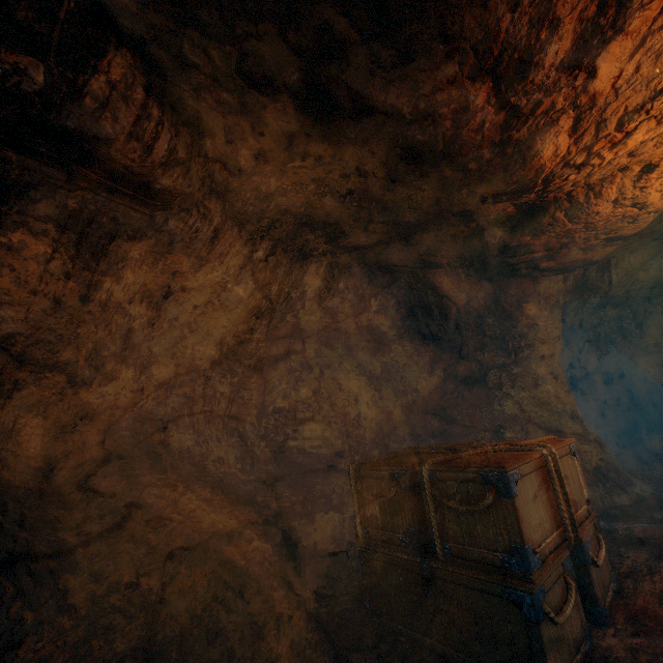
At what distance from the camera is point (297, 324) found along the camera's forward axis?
260 inches

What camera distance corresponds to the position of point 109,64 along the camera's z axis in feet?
7.66

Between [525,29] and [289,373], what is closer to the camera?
[525,29]

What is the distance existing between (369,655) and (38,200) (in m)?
5.15

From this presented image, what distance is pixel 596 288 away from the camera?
812 centimetres

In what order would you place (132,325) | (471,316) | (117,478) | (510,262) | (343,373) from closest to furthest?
(117,478) < (132,325) < (510,262) < (343,373) < (471,316)

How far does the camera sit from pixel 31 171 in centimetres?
256

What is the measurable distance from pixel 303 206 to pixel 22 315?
3.21 m

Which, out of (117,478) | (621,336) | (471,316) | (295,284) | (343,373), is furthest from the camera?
(621,336)

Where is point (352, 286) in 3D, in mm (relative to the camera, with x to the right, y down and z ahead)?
(428, -909, 6684)

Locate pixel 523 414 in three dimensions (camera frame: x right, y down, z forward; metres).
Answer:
(4.37, 1.90, 7.54)

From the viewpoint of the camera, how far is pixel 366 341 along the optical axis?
7.56 m

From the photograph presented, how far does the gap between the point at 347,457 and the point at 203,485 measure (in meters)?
3.41

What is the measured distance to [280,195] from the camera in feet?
13.8

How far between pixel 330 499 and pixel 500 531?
393 centimetres

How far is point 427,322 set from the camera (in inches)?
303

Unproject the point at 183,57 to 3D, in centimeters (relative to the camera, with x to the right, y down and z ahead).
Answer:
(-116, -216, 261)

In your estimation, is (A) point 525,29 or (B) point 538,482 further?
(B) point 538,482

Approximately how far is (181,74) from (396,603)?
556 centimetres

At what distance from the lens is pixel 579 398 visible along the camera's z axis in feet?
52.1

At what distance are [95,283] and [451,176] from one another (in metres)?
3.83

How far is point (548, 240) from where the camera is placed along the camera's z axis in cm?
555
